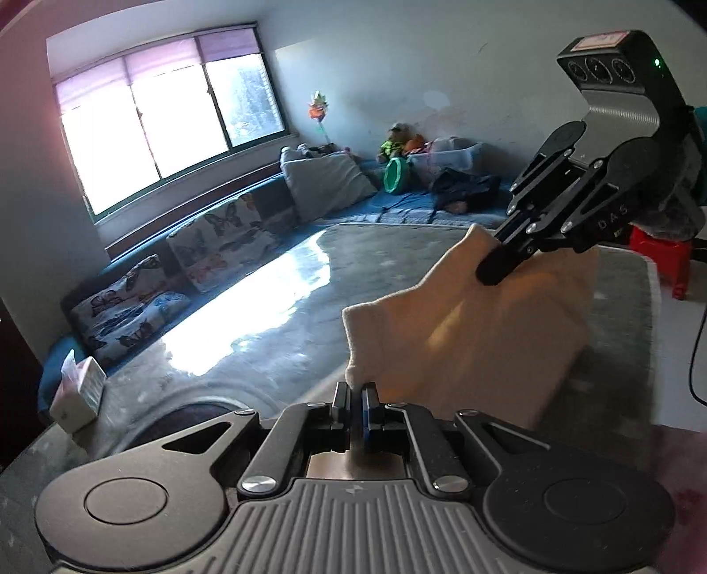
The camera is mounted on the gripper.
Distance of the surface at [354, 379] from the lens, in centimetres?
Looks like 14.7 cm.

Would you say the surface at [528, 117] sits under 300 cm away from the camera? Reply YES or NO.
YES.

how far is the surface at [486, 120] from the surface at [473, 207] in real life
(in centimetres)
I'd say 75.8 cm.

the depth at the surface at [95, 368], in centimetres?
The depth is 45.1 cm.

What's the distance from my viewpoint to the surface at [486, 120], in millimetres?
1743 mm or so.

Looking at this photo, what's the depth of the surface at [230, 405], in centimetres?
34.7 cm, roughly.

